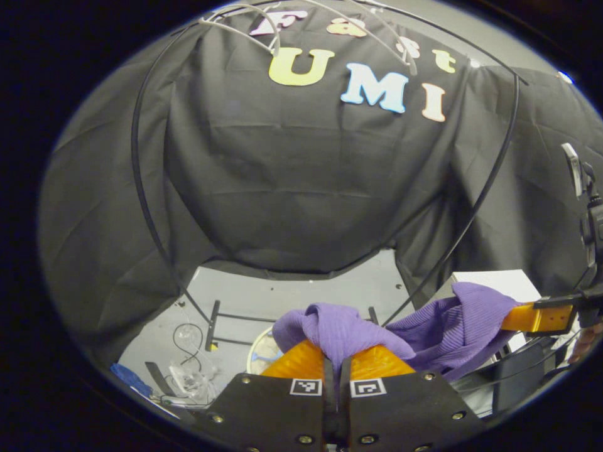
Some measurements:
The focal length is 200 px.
Can you tell how far the spot at x=477, y=186 is from the camera, in metres? No need to be exact.
Depth: 0.72 m.
So how far away from us is the spot at x=291, y=195 in this picture, in metres? No need to be exact.
About 0.96 m from the camera.
need distance the spot at x=397, y=228 to the spot at x=222, y=171
Measure in metres. No need to be exact.
Roughly 1.09 m in a straight line.
So how much further back is the spot at x=397, y=228 than the spot at x=418, y=127, then, in metres? No need to be exact.
Roughly 0.36 m farther from the camera.
Please determine how far apart the spot at x=477, y=186 and the spot at x=291, y=195 are. Measure in metres. No need to be exact.
It comes to 0.98 m.
